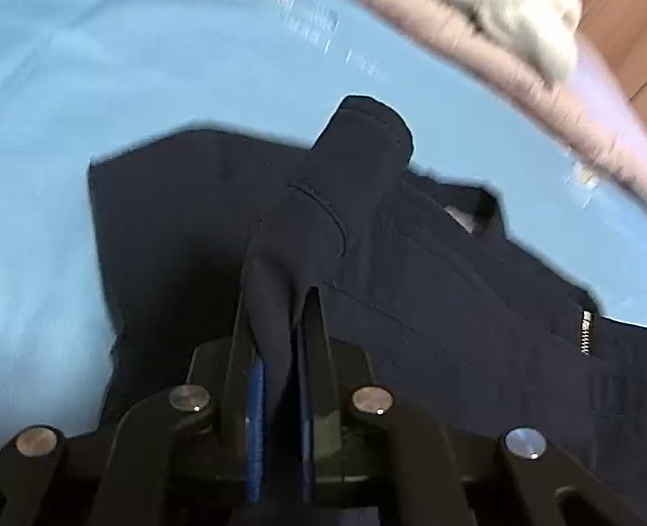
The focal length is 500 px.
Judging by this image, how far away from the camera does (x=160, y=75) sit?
0.337 metres

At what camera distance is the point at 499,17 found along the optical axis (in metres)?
0.624

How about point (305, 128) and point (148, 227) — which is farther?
point (305, 128)

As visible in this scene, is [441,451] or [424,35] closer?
[441,451]

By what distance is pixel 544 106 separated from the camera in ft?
2.381

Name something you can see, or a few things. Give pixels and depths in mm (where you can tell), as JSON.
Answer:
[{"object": "blue floral bed sheet", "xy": [3, 69], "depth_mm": 255}, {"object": "navy garment", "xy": [446, 295]}]

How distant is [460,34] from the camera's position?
641 millimetres

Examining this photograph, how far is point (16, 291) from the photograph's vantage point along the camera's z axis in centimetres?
20.8

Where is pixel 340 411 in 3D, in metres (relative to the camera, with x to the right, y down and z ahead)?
(0.003, 0.026, 0.082)

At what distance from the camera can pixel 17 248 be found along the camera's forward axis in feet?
0.714

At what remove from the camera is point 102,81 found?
0.301 metres

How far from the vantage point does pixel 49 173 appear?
0.248 m

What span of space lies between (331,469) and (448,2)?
27.62 inches

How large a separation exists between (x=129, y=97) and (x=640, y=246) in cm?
81.9

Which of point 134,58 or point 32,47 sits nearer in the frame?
point 32,47

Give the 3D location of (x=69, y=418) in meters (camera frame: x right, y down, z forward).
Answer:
(-0.111, 0.075, 0.197)

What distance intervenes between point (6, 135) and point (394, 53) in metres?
0.472

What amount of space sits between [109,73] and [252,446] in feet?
1.035
